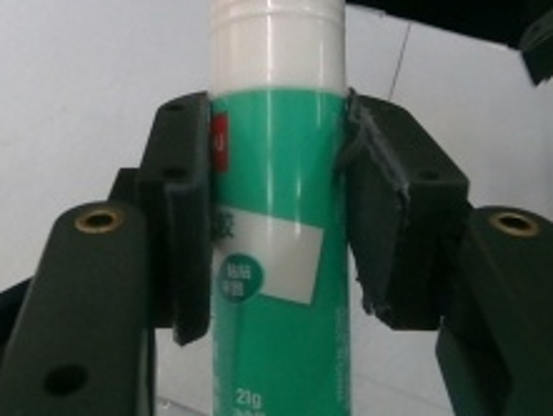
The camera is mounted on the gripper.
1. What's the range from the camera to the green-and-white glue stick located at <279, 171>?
around 10.2 centimetres
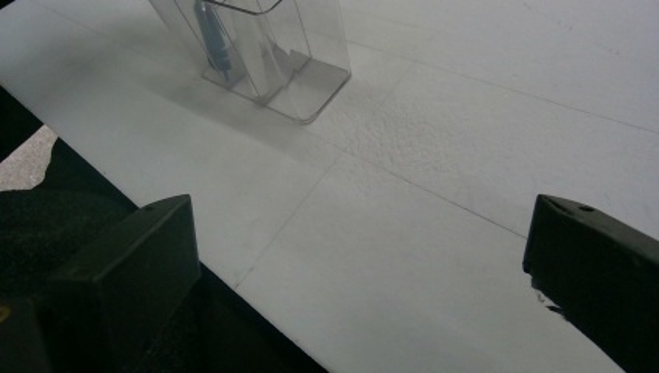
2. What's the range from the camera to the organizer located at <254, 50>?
around 19.5 centimetres
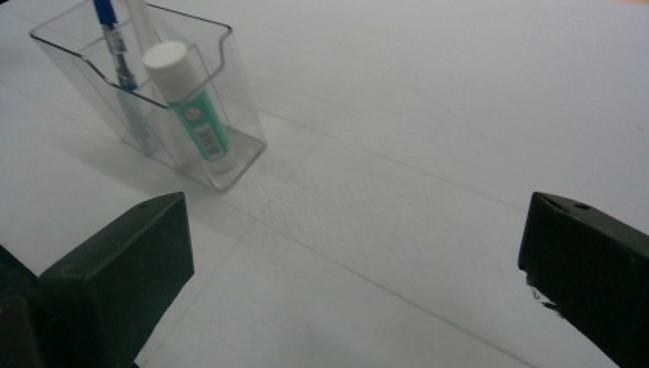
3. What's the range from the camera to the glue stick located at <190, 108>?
around 18.7 centimetres
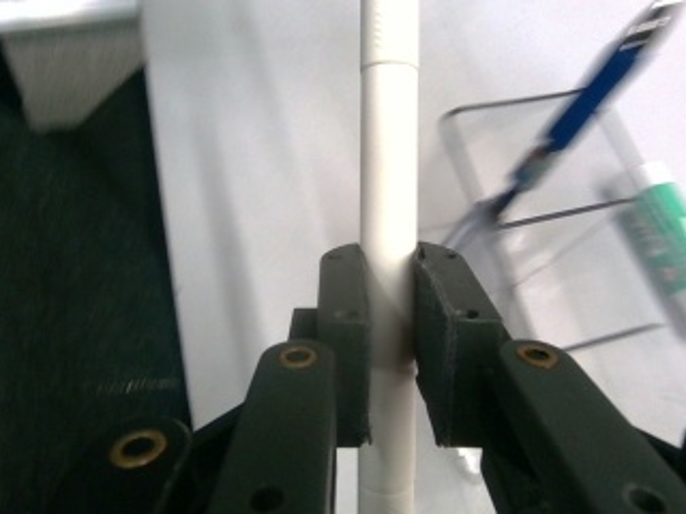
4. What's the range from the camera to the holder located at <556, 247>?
around 25.6 centimetres
